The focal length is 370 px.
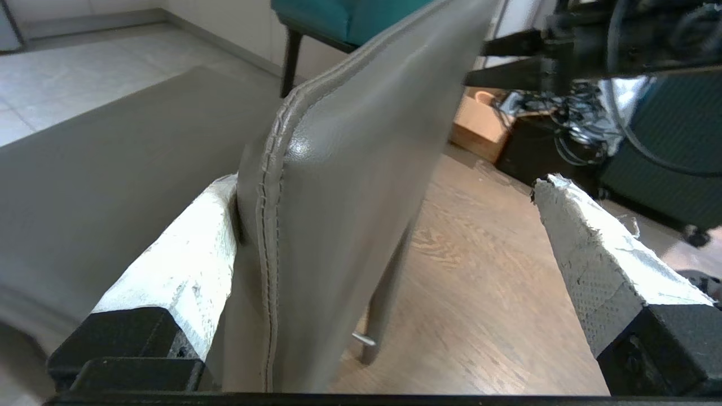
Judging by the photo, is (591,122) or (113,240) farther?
(591,122)

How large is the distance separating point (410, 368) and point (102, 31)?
231.2 cm

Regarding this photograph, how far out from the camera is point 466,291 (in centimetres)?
106.5

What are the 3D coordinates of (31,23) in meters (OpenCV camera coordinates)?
(-1.568, -0.877, 1.740)

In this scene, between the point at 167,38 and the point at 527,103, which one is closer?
the point at 527,103

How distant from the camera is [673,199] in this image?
4.207ft

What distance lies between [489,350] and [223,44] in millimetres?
1836

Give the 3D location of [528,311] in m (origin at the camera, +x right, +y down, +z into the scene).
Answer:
(0.475, 0.293, 1.033)

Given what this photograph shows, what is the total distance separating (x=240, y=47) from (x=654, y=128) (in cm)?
175.9

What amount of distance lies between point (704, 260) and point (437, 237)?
0.963m

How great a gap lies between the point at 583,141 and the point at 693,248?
598 millimetres

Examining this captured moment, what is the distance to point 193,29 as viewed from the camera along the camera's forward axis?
6.662 feet

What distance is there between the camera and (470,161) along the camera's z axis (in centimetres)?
151.3

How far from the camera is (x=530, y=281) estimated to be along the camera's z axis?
111.1 cm

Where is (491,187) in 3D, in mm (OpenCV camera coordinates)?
(513, -81, 1447)

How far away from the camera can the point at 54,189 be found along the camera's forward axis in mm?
352

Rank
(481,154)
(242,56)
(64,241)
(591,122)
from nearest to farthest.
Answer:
(64,241) → (591,122) → (481,154) → (242,56)

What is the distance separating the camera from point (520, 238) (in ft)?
4.068

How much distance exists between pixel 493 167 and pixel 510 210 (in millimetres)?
216

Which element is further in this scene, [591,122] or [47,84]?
[47,84]

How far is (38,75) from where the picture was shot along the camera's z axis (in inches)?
63.32

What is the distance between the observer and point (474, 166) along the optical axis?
4.923ft

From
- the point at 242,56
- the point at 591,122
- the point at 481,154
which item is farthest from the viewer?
the point at 242,56
